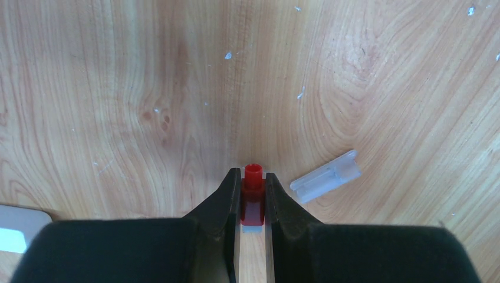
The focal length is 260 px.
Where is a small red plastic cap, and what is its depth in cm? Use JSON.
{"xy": [252, 179], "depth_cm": 12.7}
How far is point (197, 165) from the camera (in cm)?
15.8
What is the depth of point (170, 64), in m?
0.12
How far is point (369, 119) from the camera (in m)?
0.13
